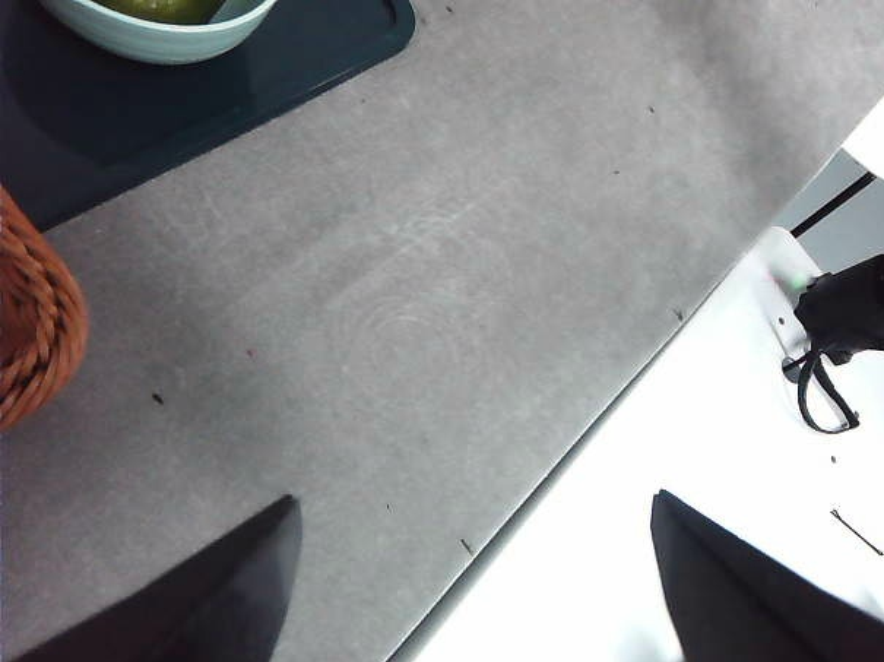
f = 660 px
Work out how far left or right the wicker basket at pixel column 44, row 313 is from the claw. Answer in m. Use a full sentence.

The horizontal offset in the image from the tool tip to the wicker basket at pixel column 44, row 313 is 0.14 meters left.

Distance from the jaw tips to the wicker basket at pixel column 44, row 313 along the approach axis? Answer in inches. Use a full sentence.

The along-axis distance from the fingertips to the wicker basket at pixel column 44, row 313 works out to 4 inches.

